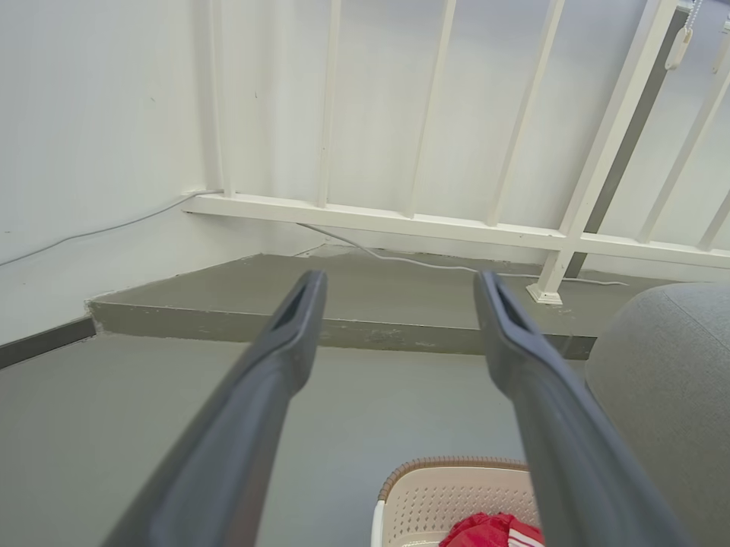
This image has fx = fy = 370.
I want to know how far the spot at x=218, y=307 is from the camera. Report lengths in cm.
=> 75.3
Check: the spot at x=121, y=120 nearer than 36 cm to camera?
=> No
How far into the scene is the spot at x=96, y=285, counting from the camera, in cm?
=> 70.8
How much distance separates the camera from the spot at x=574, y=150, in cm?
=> 96.7
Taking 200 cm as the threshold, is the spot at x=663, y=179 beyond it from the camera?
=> No
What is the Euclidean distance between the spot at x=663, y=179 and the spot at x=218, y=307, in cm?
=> 116.9
